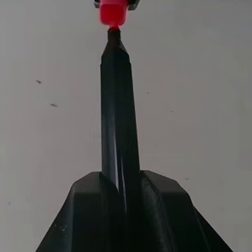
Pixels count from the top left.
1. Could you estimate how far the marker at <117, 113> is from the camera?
Looks like 105 mm.
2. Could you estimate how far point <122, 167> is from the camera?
Looks like 93 mm.
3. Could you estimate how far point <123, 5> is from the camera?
Looks like 127 mm.
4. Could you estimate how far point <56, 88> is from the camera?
Looks like 248 mm.
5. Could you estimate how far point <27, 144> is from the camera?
Looks like 223 mm.
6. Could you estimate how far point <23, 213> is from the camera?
Looks like 191 mm.
